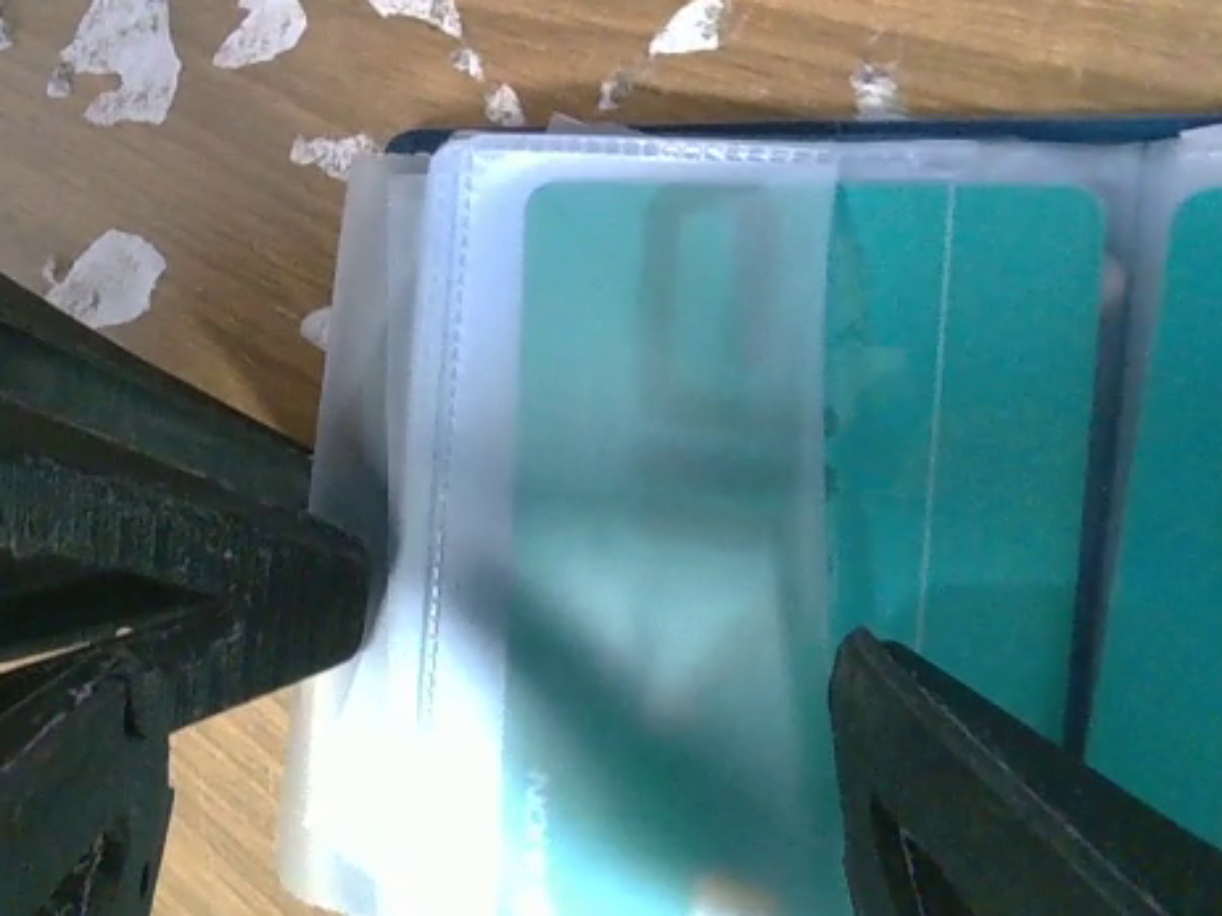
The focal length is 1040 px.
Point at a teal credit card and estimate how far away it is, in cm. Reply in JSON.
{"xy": [682, 608], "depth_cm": 10.2}
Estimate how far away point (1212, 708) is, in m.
0.085
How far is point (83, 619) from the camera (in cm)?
13.5
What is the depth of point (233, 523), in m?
0.108
